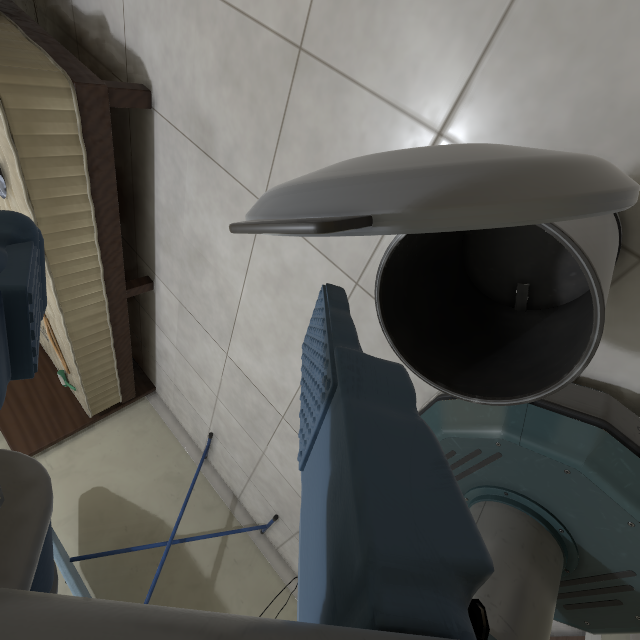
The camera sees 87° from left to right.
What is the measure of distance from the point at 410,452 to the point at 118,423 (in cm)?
280.3

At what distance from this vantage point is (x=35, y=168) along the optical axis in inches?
42.77

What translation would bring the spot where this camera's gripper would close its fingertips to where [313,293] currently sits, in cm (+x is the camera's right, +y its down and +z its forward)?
(-1.6, -8.0, 90.6)

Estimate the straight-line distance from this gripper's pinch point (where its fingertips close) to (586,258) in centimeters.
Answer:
29.3

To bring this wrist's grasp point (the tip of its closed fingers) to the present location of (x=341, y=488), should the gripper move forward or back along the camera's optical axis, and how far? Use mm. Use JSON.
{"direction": "back", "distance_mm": 86}

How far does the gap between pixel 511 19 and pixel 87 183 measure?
134.2 centimetres

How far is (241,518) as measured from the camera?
2226 mm

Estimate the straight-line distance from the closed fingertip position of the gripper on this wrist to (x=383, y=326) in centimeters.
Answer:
34.7

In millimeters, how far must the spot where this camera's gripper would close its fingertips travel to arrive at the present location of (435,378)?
373

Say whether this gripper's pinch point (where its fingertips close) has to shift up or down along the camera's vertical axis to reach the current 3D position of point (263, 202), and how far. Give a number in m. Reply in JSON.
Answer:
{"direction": "up", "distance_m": 0.069}

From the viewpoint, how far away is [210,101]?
3.360 feet

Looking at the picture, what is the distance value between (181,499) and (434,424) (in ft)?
6.89

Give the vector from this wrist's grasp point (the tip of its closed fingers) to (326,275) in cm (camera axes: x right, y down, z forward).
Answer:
(2.3, -12.8, 84.1)

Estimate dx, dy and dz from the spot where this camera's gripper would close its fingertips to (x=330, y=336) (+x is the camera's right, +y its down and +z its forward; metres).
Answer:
(0.007, 0.007, -0.046)

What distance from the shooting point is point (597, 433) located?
0.53m

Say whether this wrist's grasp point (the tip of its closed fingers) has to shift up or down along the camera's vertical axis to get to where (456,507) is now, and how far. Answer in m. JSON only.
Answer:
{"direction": "down", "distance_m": 0.032}

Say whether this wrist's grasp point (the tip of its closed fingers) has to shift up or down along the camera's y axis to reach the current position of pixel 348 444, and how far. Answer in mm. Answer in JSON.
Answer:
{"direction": "down", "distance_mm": 25}

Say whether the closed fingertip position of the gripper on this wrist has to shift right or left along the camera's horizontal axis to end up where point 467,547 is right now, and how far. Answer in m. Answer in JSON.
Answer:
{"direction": "right", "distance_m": 0.025}

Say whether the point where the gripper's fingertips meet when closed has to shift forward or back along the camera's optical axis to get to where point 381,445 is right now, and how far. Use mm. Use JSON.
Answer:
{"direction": "back", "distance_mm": 83}

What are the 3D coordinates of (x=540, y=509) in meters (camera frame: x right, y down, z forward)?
(0.383, 0.329, 0.586)
